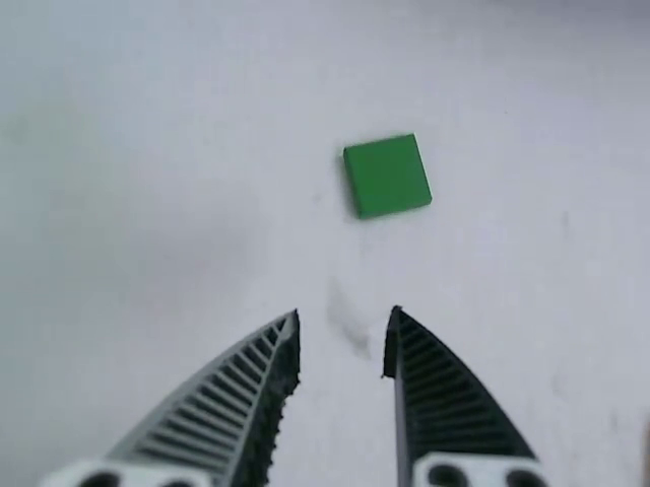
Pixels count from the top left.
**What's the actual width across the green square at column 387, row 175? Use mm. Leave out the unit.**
37

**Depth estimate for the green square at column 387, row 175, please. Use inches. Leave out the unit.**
8.6

